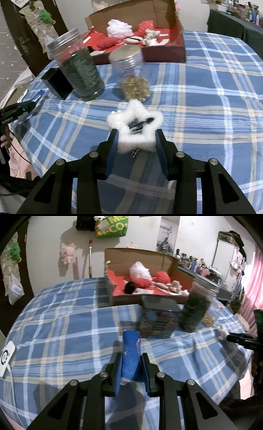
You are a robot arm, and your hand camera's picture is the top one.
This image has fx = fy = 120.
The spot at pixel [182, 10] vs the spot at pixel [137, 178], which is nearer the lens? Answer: The spot at pixel [137, 178].
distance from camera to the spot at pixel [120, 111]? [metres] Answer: 0.132 m.
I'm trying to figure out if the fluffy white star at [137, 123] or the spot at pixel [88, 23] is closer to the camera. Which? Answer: The fluffy white star at [137, 123].
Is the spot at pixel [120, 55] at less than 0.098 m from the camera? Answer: Nope.
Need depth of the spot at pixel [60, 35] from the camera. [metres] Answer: 1.144 m.
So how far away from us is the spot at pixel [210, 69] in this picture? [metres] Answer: 0.177 m.
